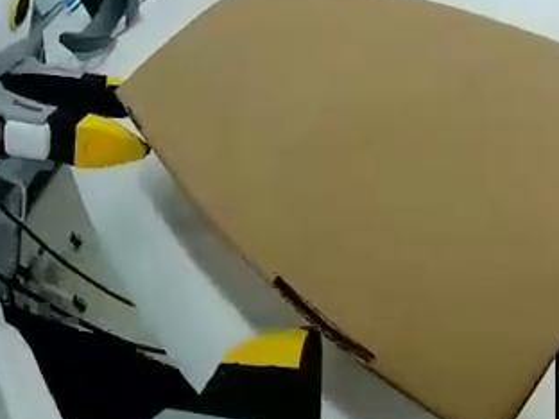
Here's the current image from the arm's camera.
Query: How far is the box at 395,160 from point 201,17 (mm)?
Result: 195
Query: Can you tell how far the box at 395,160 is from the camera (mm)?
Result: 121
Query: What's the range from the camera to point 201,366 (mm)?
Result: 213
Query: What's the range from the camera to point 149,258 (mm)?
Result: 264
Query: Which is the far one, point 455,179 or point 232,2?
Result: point 232,2
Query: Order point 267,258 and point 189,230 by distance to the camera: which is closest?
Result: point 267,258
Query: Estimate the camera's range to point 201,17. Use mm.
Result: 241
